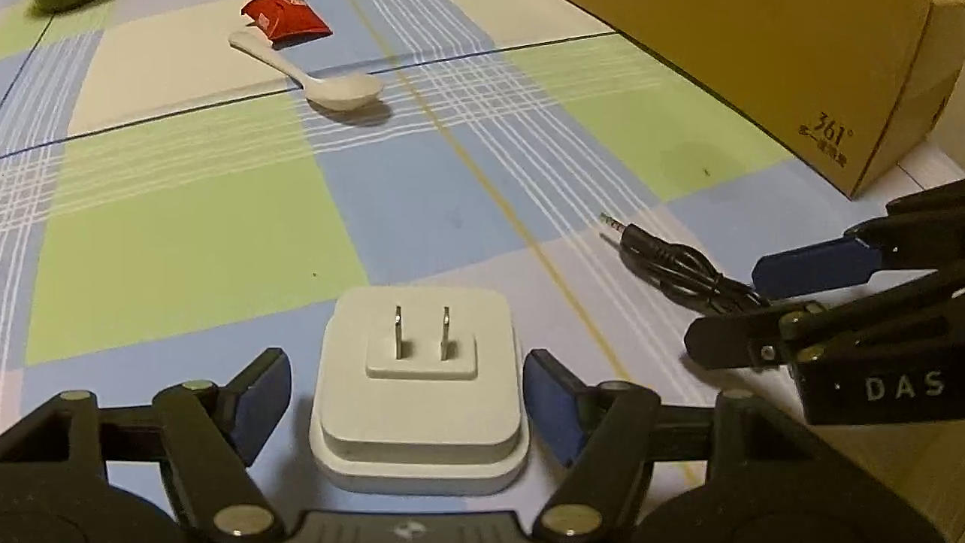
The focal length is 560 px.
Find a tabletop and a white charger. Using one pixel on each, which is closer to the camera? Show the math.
Tabletop: pixel (179, 257), depth ≈ 22.8 cm
White charger: pixel (420, 400), depth ≈ 14.1 cm
Comparison: 14.1 < 22.8
Closer: white charger
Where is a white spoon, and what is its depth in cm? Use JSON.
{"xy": [344, 91], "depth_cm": 30.6}
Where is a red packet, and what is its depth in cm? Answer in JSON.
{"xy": [286, 20], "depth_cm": 36.8}
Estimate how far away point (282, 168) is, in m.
0.273
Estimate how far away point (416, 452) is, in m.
0.135
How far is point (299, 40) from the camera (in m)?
0.376
